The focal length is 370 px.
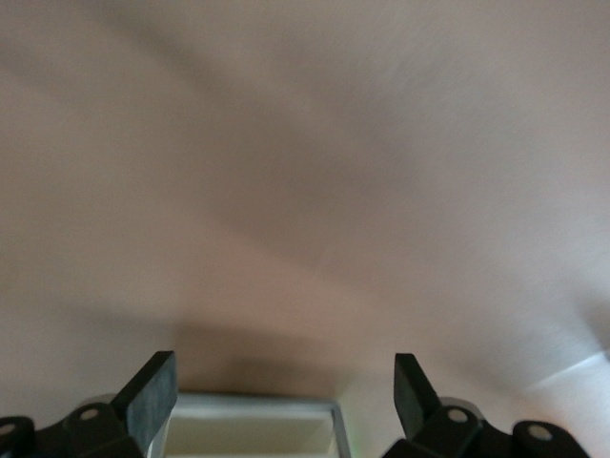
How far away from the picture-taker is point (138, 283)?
37.6cm

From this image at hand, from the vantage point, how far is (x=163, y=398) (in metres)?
0.139

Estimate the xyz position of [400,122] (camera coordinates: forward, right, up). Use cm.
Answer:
(29.3, 7.4, 8.8)

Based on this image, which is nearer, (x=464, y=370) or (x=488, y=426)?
(x=488, y=426)

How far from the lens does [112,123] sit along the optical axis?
0.267 metres

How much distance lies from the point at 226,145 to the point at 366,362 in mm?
385

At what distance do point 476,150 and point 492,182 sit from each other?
45mm

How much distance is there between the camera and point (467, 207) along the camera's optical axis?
0.361 metres

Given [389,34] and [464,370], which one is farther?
[464,370]

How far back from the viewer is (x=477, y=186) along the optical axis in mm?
345

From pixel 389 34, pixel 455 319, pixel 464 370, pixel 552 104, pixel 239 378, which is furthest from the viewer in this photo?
pixel 464 370

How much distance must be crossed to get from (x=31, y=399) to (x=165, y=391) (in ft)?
1.656

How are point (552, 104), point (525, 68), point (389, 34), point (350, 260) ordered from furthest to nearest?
point (350, 260) > point (552, 104) > point (525, 68) > point (389, 34)

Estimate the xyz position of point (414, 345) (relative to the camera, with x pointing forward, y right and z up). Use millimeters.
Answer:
(523, 151, -160)

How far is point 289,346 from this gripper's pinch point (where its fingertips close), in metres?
0.333

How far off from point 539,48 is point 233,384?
52.1 centimetres

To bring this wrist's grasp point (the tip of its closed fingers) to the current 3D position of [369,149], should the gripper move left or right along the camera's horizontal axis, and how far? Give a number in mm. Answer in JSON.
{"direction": "right", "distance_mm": 61}

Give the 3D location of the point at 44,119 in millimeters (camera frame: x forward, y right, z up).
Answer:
(259, -187, 80)

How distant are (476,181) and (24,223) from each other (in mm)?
402

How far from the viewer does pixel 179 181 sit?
30.5 cm

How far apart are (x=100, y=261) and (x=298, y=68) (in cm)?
25.8

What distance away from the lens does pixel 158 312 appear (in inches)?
16.10

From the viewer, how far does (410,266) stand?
40.9cm

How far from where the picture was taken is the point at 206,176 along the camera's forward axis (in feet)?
1.001

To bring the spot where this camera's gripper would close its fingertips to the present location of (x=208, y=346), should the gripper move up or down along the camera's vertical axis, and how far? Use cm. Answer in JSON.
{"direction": "down", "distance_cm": 8.1}

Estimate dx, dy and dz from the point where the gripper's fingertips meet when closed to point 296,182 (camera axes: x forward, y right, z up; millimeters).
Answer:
(155, 1, 106)

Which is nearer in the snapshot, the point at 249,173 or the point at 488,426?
the point at 488,426
